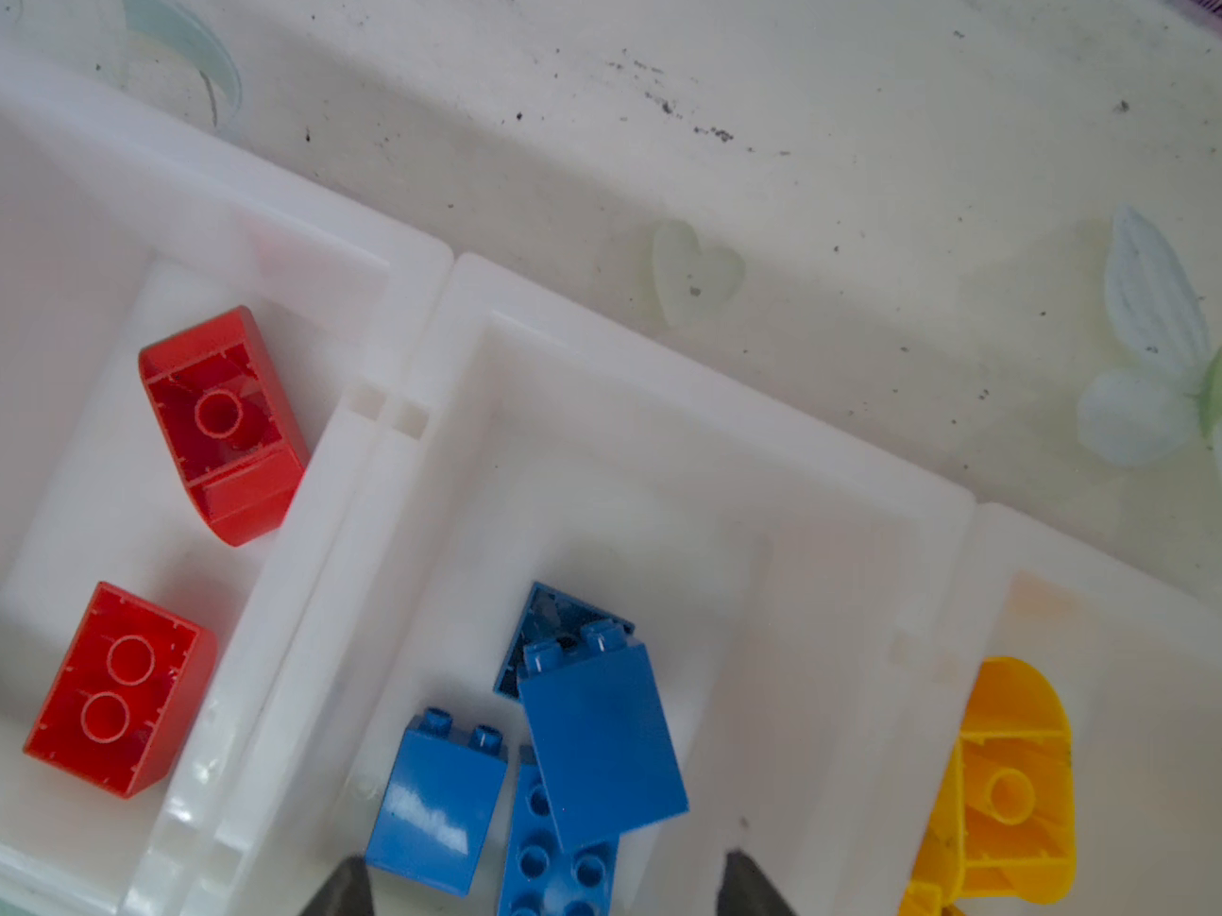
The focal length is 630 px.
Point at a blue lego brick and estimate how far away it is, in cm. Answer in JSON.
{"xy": [446, 780], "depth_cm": 18.3}
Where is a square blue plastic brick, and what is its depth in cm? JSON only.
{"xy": [597, 724], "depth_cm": 14.9}
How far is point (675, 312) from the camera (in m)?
0.215
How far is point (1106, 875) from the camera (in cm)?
18.7
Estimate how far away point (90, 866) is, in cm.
15.8
